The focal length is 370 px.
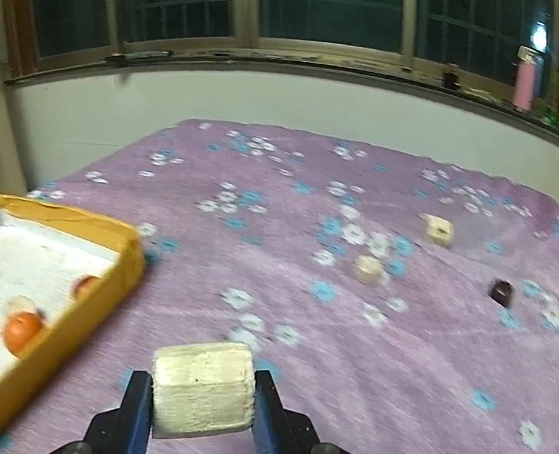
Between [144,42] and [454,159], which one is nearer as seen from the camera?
[454,159]

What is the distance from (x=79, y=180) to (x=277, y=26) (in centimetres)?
120.4

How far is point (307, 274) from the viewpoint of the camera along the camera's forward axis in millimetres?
337

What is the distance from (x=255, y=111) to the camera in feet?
4.61

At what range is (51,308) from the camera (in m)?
0.26

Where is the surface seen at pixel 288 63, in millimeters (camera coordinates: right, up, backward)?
(59, 603, -1290)

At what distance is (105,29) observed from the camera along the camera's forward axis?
59.25 inches

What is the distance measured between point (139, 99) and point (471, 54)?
4.647 ft

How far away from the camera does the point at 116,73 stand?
1.46m

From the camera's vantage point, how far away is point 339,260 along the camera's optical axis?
0.36m

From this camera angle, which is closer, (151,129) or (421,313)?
(421,313)

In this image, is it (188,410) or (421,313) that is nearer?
(188,410)

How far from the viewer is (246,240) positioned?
0.38 meters

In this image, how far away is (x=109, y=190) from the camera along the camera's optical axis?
1.468 feet

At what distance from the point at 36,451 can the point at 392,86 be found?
1363 millimetres

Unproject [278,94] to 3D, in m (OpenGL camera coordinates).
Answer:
(0.014, 0.500, -1.353)

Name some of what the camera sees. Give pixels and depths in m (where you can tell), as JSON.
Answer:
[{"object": "pink bottle", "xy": [527, 83]}, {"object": "purple cloth", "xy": [354, 326], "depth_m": 0.284}, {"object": "larger cream cylindrical block", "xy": [203, 397], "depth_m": 0.095}]

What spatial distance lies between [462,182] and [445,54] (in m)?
1.00
